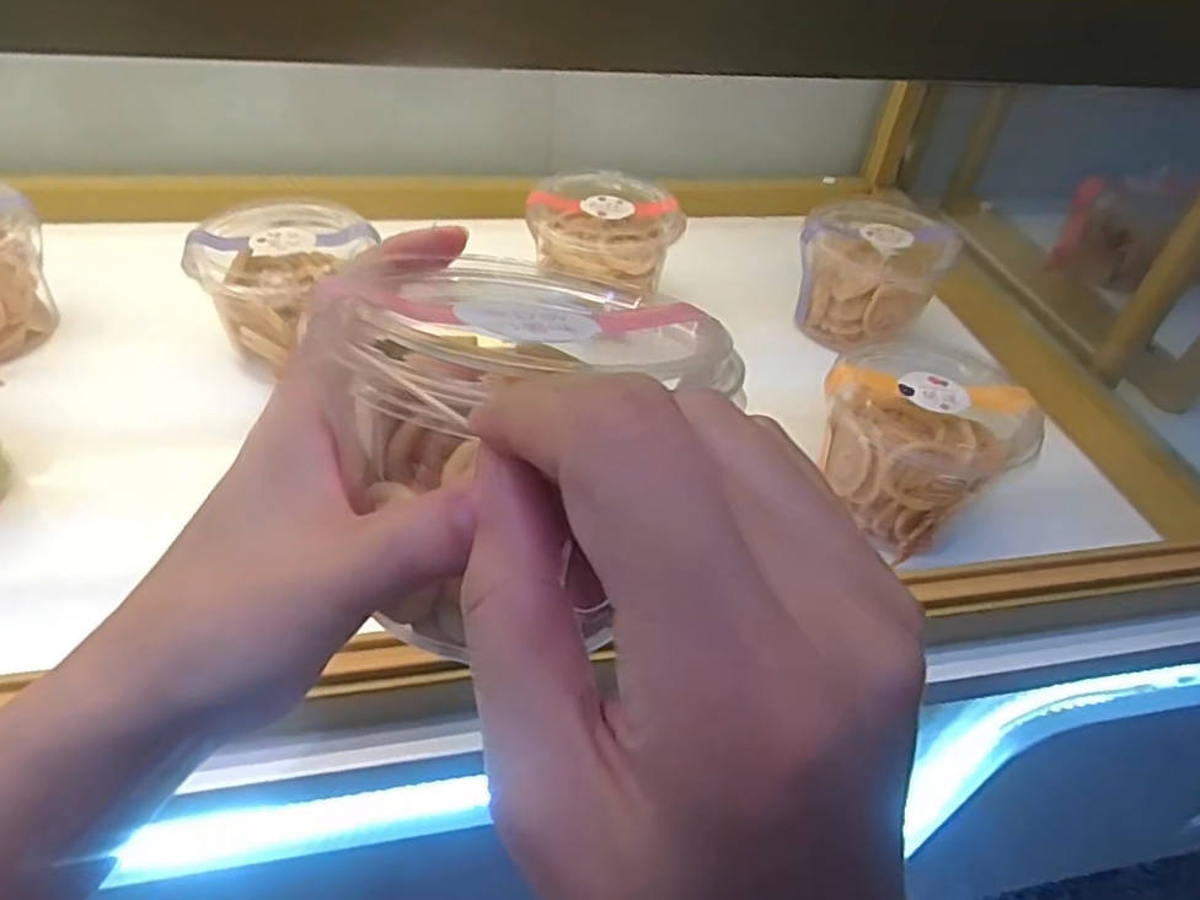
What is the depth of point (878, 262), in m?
0.562
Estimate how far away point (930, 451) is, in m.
0.402
